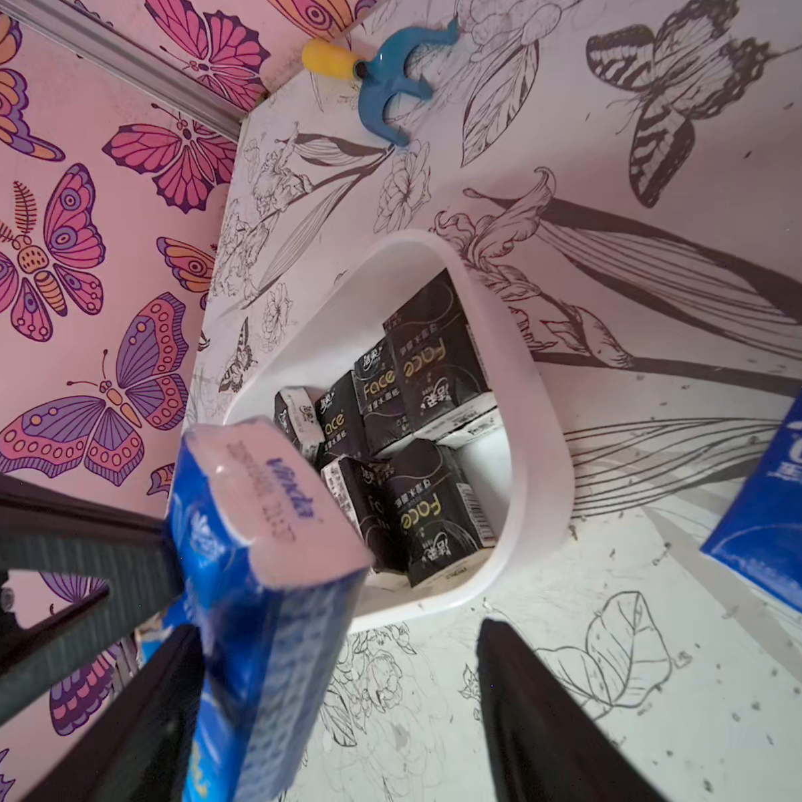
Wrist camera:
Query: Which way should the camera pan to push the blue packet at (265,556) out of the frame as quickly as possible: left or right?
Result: right
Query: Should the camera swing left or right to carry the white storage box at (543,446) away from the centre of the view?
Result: left
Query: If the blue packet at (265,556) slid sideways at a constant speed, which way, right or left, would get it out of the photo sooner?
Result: left
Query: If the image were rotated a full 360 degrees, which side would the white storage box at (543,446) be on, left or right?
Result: right
